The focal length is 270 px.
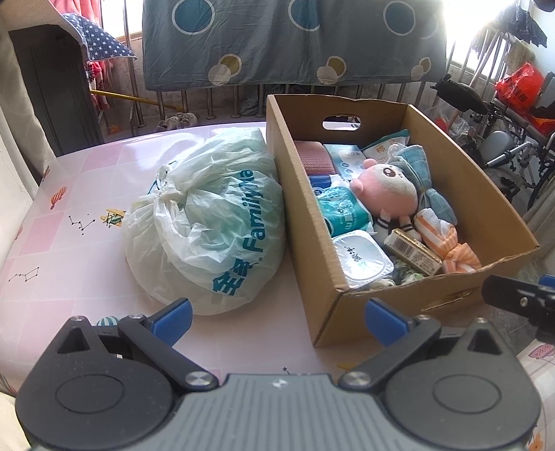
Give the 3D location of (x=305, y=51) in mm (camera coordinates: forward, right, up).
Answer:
(1210, 145, 929)

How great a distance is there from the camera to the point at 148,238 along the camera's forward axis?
0.908ft

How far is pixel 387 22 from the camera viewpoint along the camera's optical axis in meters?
1.068

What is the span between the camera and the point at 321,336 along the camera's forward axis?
23.2 centimetres

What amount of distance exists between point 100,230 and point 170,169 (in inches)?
6.65

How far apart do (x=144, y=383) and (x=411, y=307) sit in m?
0.231

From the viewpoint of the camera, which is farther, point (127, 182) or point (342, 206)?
point (127, 182)

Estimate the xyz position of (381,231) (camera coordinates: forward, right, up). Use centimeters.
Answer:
(34.0, 13.9, -0.7)

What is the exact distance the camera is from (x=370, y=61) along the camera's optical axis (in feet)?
4.113

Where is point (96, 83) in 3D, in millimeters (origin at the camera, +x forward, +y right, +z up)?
(1127, -1043, 839)

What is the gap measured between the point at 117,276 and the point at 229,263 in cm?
17.9

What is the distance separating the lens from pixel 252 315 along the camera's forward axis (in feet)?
0.915

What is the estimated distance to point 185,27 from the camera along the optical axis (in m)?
1.021

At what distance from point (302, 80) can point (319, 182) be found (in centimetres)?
123.5

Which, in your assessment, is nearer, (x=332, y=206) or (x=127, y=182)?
(x=332, y=206)

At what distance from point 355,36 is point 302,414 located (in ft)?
5.201

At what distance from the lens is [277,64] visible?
1.262 meters

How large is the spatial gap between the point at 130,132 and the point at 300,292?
1.448m

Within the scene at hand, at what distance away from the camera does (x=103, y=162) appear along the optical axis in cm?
48.1

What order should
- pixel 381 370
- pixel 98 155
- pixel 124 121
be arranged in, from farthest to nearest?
pixel 124 121
pixel 98 155
pixel 381 370

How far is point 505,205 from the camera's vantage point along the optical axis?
0.870 feet

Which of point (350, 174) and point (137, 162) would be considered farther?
point (137, 162)

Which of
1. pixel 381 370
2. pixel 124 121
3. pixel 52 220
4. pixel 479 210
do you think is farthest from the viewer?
pixel 124 121
